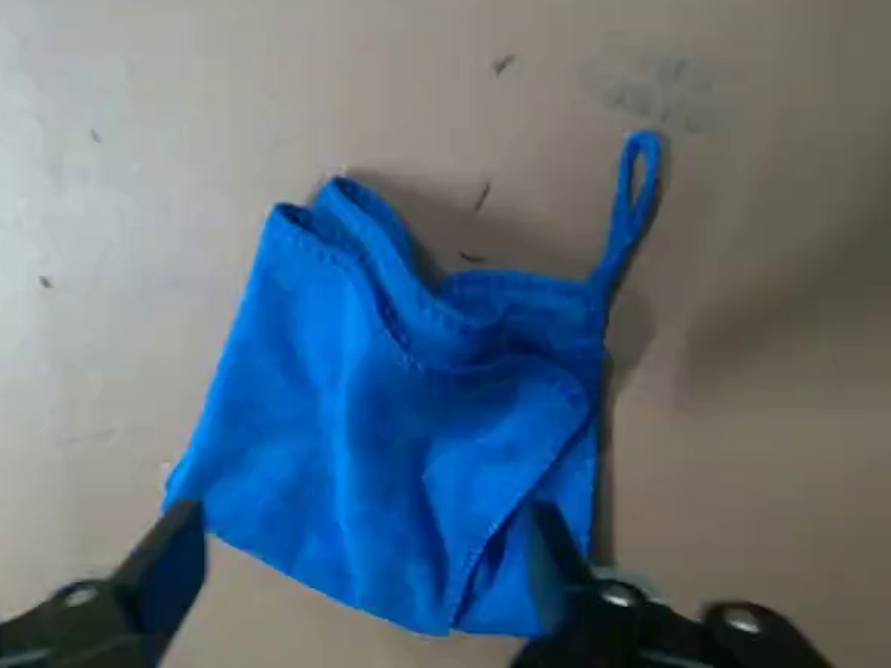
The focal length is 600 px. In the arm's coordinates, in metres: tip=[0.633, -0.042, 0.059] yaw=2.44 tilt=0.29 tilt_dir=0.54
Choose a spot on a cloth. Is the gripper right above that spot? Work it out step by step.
Cloth: at (388, 414)
Going straight down, the gripper lands at: (386, 428)
Gap right in the image: about 0.000 m
Gap up in the image: about 0.006 m
Image right, in the arm's axes = (cos(yaw), sin(yaw)) = (cos(2.44), sin(2.44)) = (-0.764, 0.645)
Image up, in the arm's axes = (-sin(yaw), cos(yaw)) = (-0.645, -0.764)
Move = gap right * image right + gap up * image up = 0.000 * (-0.764, 0.645) + 0.006 * (-0.645, -0.764) = (-0.004, -0.005) m
Goal = tip + move = (0.633, -0.042) + (-0.004, -0.005) = (0.629, -0.047) m
Length of the move = sqrt((-0.004)^2 + (-0.005)^2) = 0.006 m
Lined up (within 0.02 m)? 0.006 < 0.02, so yes
